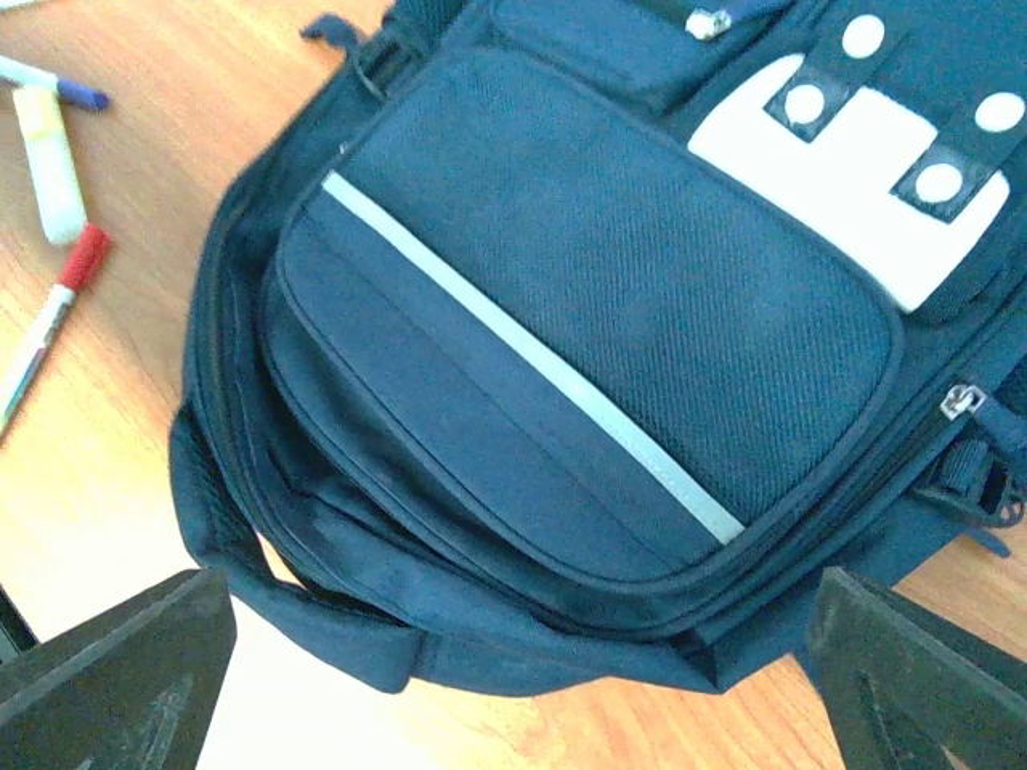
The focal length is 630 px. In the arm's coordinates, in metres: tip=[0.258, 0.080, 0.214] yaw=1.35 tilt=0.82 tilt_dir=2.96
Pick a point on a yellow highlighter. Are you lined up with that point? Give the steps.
Yellow highlighter: pixel (48, 162)
Going straight down, the gripper lands at: (538, 618)
Gap right in the picture ≈ -0.297 m
Gap up in the picture ≈ 0.255 m
Picture right, in the arm's axes = (cos(yaw), sin(yaw)) = (cos(1.35), sin(1.35)) = (0.219, 0.976)
Picture up, in the arm's axes = (-sin(yaw), cos(yaw)) = (-0.976, 0.219)
Move = gap right * picture right + gap up * picture up = -0.297 * (0.219, 0.976) + 0.255 * (-0.976, 0.219) = (-0.314, -0.234) m
Target = tip + move = (0.258, 0.080) + (-0.314, -0.234) = (-0.056, -0.154) m
Distance to move = sqrt((-0.314)^2 + (-0.234)^2) = 0.392 m
Lined up (within 0.02 m)? 0.392 >= 0.02, so no
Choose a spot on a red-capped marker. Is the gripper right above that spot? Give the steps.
Red-capped marker: pixel (48, 321)
Going straight down, the gripper lands at: (538, 618)
Gap right in the picture ≈ -0.273 m
Gap up in the picture ≈ 0.152 m
Picture right, in the arm's axes = (cos(yaw), sin(yaw)) = (cos(1.35), sin(1.35)) = (0.219, 0.976)
Picture up, in the arm's axes = (-sin(yaw), cos(yaw)) = (-0.976, 0.219)
Move = gap right * picture right + gap up * picture up = -0.273 * (0.219, 0.976) + 0.152 * (-0.976, 0.219) = (-0.208, -0.233) m
Target = tip + move = (0.258, 0.080) + (-0.208, -0.233) = (0.050, -0.153) m
Distance to move = sqrt((-0.208)^2 + (-0.233)^2) = 0.312 m
Lined up (within 0.02 m)? 0.312 >= 0.02, so no
